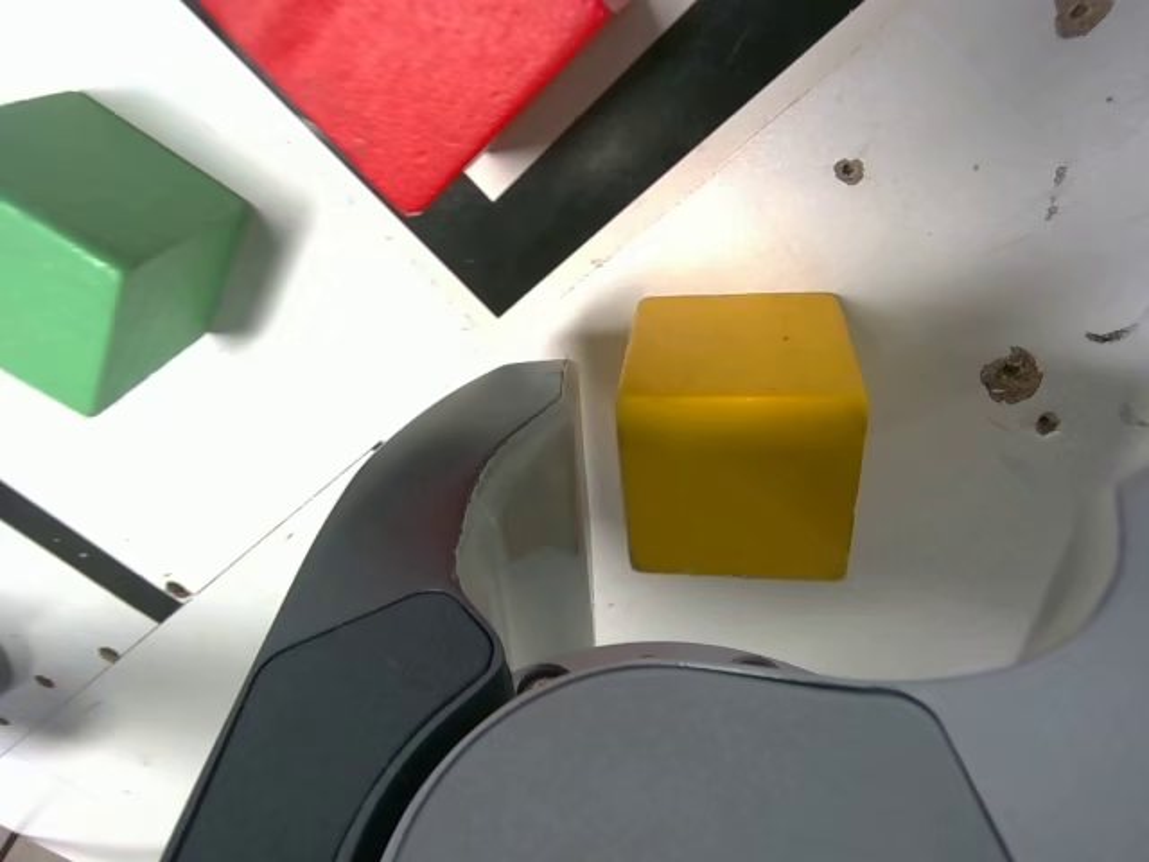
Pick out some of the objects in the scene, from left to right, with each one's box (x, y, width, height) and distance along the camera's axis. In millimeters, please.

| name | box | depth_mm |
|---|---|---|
| green cube | [0, 93, 250, 322] | 121 |
| red cube | [199, 0, 411, 214] | 93 |
| yellow cube | [618, 295, 249, 285] | 113 |

